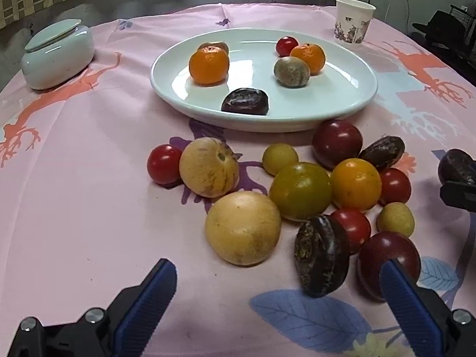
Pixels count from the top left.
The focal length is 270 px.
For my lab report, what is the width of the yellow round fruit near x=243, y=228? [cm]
4.4
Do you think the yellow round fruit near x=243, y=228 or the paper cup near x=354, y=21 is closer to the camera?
yellow round fruit
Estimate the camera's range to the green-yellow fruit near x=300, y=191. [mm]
162
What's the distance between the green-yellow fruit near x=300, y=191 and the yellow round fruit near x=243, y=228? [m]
0.043
